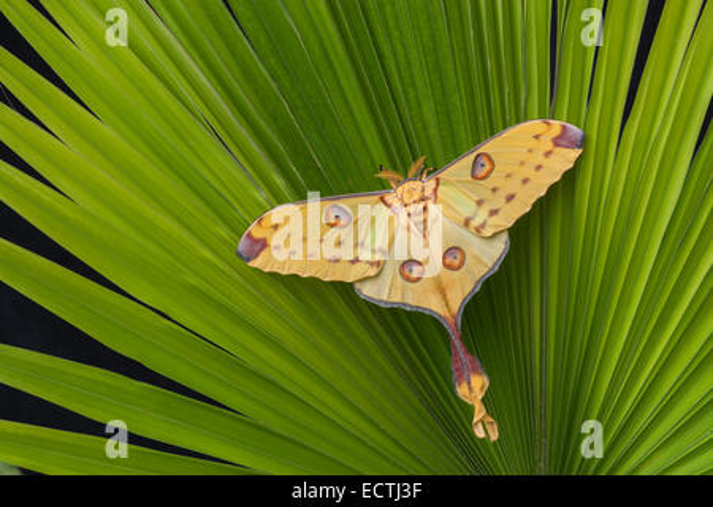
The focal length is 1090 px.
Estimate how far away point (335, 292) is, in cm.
54.6
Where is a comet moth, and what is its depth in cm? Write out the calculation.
Position in the image: (422, 233)
Endpoints: (251, 265), (580, 151)
Size in pixels = √((580 − 251)² + (265 − 151)²) = 348 px
Actual size ≈ 17.0 cm
Distance from the camera = focal length × actual size ÷ size in pixels = 1090 × 17.0 ÷ 348 = 53.2 cm
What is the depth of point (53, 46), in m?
0.549
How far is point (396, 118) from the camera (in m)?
0.546
